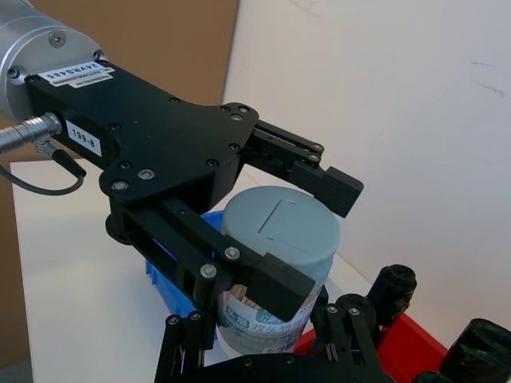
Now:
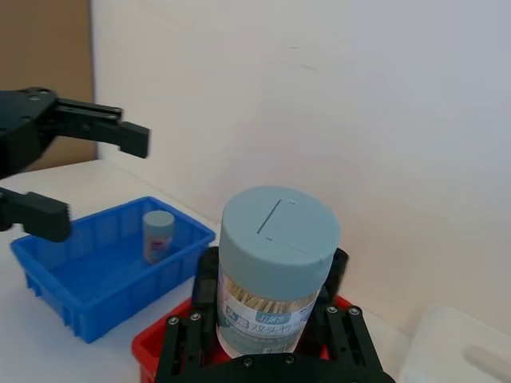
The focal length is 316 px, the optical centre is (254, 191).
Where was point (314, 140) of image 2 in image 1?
[481, 179]
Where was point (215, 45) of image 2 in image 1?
[370, 52]
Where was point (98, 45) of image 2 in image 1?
[238, 40]
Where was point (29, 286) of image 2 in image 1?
[147, 272]
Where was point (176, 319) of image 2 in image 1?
on the gripper
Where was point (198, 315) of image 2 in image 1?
on the gripper
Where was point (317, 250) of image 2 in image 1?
on the gripper
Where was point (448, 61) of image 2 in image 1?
out of view
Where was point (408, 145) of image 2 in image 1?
out of view
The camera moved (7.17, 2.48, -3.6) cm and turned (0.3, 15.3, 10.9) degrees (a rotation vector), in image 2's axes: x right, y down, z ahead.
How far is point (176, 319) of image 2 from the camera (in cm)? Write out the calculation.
In image 1: it moves with the camera, so can't triangulate
Estimated depth ~ 13.8 cm
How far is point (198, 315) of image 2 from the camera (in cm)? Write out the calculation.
In image 1: it moves with the camera, so can't triangulate
Estimated depth ~ 13.8 cm
